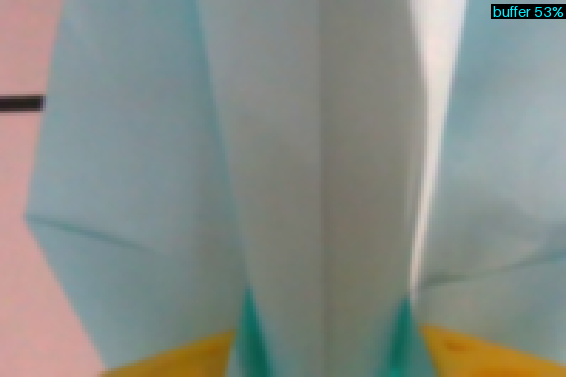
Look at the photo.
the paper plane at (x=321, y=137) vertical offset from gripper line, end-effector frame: Up: 5 cm
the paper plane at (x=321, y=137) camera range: 8 cm
